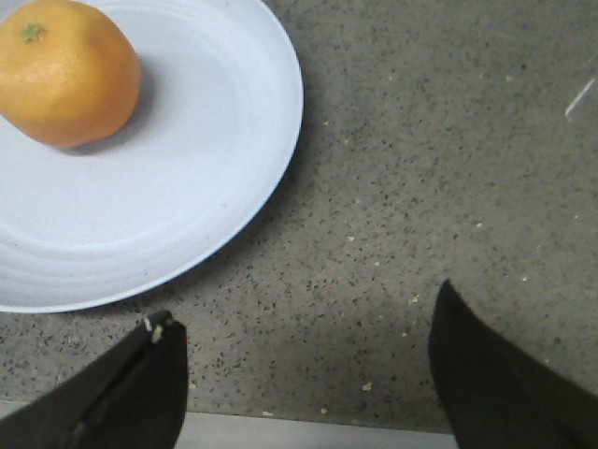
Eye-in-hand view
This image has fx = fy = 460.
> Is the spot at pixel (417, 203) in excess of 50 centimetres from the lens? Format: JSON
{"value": false}
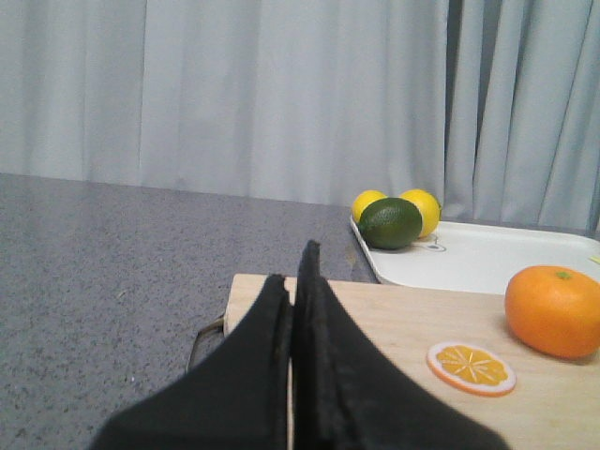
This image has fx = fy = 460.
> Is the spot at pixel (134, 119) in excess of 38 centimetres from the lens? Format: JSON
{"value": true}
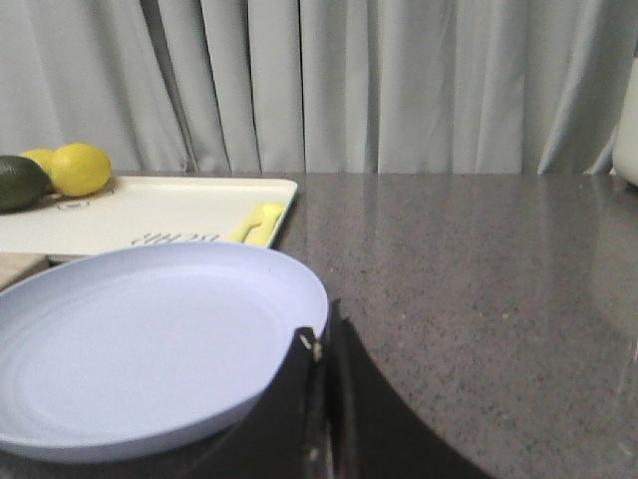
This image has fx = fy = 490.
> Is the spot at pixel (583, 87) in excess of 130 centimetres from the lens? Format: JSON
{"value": false}
